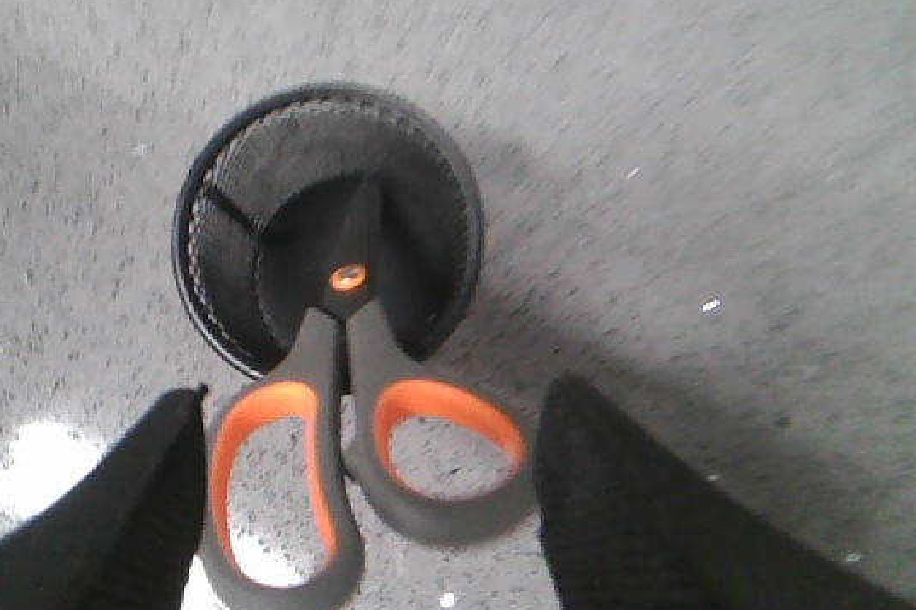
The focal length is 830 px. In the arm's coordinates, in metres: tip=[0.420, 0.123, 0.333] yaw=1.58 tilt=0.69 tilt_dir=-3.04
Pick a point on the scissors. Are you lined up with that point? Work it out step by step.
Scissors: at (345, 341)
Where the gripper would land if lowered vertically: (404, 460)
Error right in the image ≈ -0.016 m
Error up in the image ≈ 0.031 m
Image right, in the arm's axes = (cos(yaw), sin(yaw)) = (cos(1.58), sin(1.58)) = (-0.009, 1.000)
Image up, in the arm's axes = (-sin(yaw), cos(yaw)) = (-1.000, -0.009)
Move = error right · image right + error up · image up = -0.016 · (-0.009, 1.000) + 0.031 · (-1.000, -0.009) = (-0.031, -0.016) m
Target = tip + move = (0.420, 0.123) + (-0.031, -0.016) = (0.389, 0.107) m
Distance to move = √((-0.031)² + (-0.016)²) = 0.035 m
Lined up (within 0.02 m)? 0.035 ≥ 0.02, so no
